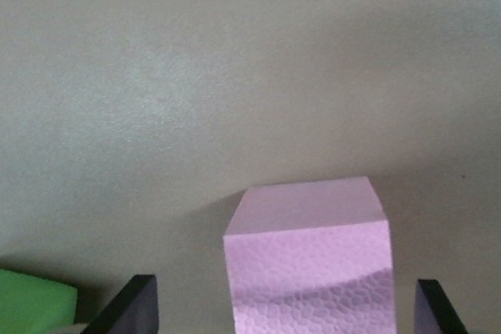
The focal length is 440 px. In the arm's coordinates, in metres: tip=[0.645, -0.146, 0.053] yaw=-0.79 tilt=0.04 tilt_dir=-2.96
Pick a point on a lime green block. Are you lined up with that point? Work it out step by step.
Lime green block: at (2, 310)
Going straight down, the gripper lands at: (287, 300)
Error right in the picture ≈ -0.131 m
Error up in the picture ≈ -0.018 m
Picture right, in the arm's axes = (cos(yaw), sin(yaw)) = (cos(-0.79), sin(-0.79)) = (0.704, -0.710)
Picture up, in the arm's axes = (-sin(yaw), cos(yaw)) = (0.710, 0.704)
Move = error right × picture right + error up × picture up = -0.131 × (0.704, -0.710) + (-0.018) × (0.710, 0.704) = (-0.105, 0.080) m
New position = tip + move = (0.645, -0.146) + (-0.105, 0.080) = (0.540, -0.066) m
Distance to move = √((-0.105)² + 0.080²) = 0.132 m
Lined up (within 0.02 m)? 0.132 ≥ 0.02, so no
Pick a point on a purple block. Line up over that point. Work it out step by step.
Purple block: at (307, 246)
Going straight down, the gripper lands at: (287, 300)
Error right in the picture ≈ 0.008 m
Error up in the picture ≈ 0.024 m
Picture right, in the arm's axes = (cos(yaw), sin(yaw)) = (cos(-0.79), sin(-0.79)) = (0.704, -0.710)
Picture up, in the arm's axes = (-sin(yaw), cos(yaw)) = (0.710, 0.704)
Move = error right × picture right + error up × picture up = 0.008 × (0.704, -0.710) + 0.024 × (0.710, 0.704) = (0.023, 0.011) m
New position = tip + move = (0.645, -0.146) + (0.023, 0.011) = (0.668, -0.135) m
Distance to move = √(0.023² + 0.011²) = 0.025 m
Lined up to begin with (within 0.02 m)? 0.025 ≥ 0.02, so no
